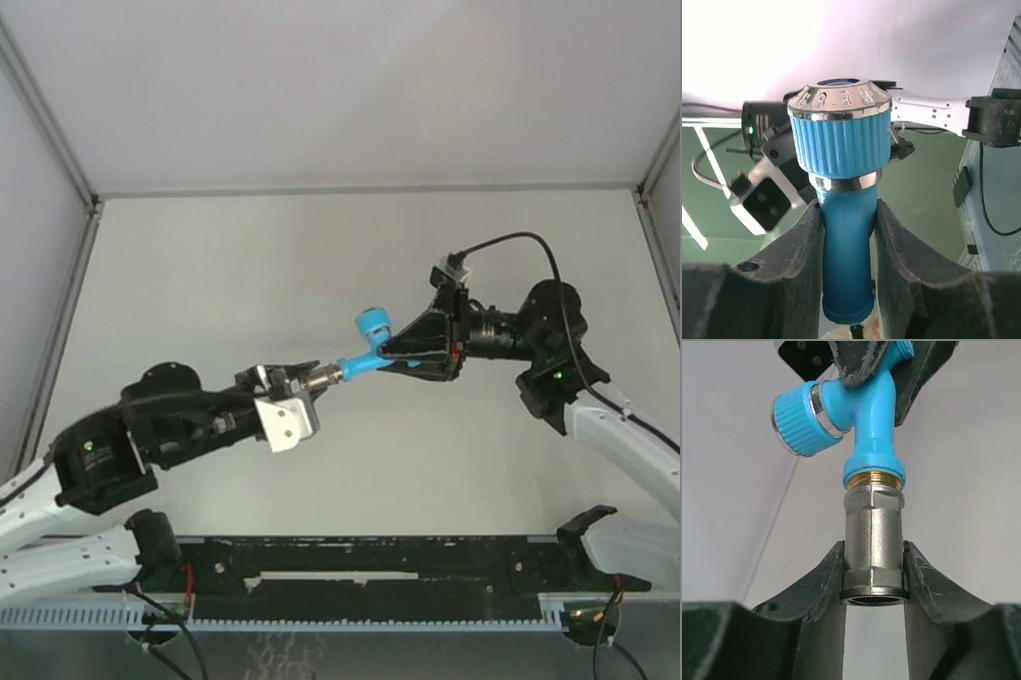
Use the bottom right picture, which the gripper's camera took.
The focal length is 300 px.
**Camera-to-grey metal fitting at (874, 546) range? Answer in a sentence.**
The depth is 0.120 m.

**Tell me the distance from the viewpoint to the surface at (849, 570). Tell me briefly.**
0.118 m from the camera.

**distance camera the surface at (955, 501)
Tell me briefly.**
Depth: 0.461 m.

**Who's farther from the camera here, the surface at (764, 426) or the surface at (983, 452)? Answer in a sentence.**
The more distant is the surface at (764, 426).

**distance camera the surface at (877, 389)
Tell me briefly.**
Estimated at 0.147 m.

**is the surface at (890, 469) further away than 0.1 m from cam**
yes

